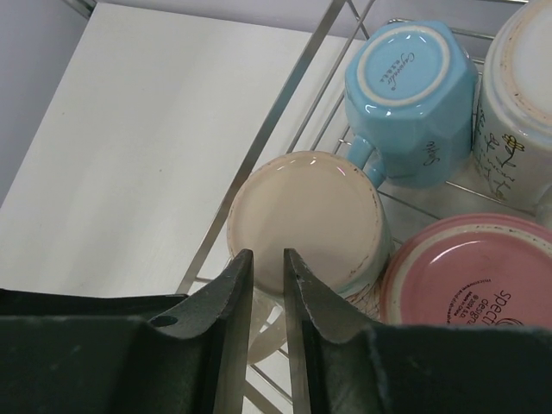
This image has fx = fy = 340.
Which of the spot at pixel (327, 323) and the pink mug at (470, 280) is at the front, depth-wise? the spot at pixel (327, 323)
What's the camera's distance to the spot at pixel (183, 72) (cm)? 44.9 cm
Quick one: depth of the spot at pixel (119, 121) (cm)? 48.7 cm
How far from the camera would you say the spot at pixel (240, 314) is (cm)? 8.0 cm
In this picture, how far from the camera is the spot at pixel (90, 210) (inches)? 18.6 in
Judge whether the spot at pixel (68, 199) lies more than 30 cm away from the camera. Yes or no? yes
